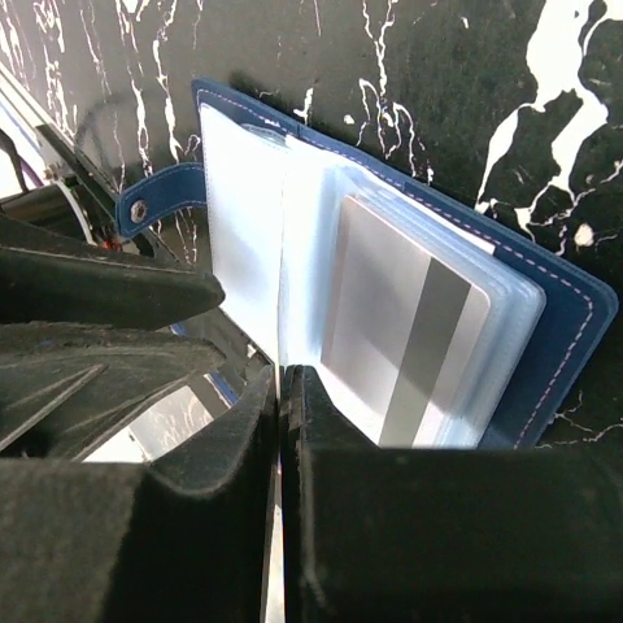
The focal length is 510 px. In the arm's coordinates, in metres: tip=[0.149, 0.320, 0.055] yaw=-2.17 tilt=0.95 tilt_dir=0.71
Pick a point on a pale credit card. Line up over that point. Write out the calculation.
Pale credit card: at (409, 331)
Spot straight below the gripper: (357, 336)
Error right in the picture: about 0.020 m
Error up in the picture: about 0.015 m
Picture right, in the arm's axes = (cos(yaw), sin(yaw)) = (cos(-2.17), sin(-2.17)) = (-0.564, -0.826)
Picture up, in the arm's axes = (-sin(yaw), cos(yaw)) = (0.826, -0.564)
Move = error right * picture right + error up * picture up = 0.020 * (-0.564, -0.826) + 0.015 * (0.826, -0.564) = (0.001, -0.025) m
Target = tip + move = (0.149, 0.320) + (0.001, -0.025) = (0.150, 0.295) m
Distance to move = sqrt(0.001^2 + (-0.025)^2) = 0.025 m
Lined up already (within 0.02 m)? 0.025 >= 0.02, so no
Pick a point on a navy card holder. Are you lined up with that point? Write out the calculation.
Navy card holder: at (561, 348)
Spot straight below the gripper: (357, 336)
Error right in the picture: about 0.056 m
Error up in the picture: about 0.031 m (as if seen from straight overhead; perspective puts the point's pixel below the landing spot)
Picture right, in the arm's axes = (cos(yaw), sin(yaw)) = (cos(-2.17), sin(-2.17)) = (-0.564, -0.826)
Picture up, in the arm's axes = (-sin(yaw), cos(yaw)) = (0.826, -0.564)
Move = error right * picture right + error up * picture up = 0.056 * (-0.564, -0.826) + 0.031 * (0.826, -0.564) = (-0.006, -0.064) m
Target = tip + move = (0.149, 0.320) + (-0.006, -0.064) = (0.143, 0.256) m
Distance to move = sqrt((-0.006)^2 + (-0.064)^2) = 0.064 m
Lined up (within 0.02 m)? 0.064 >= 0.02, so no
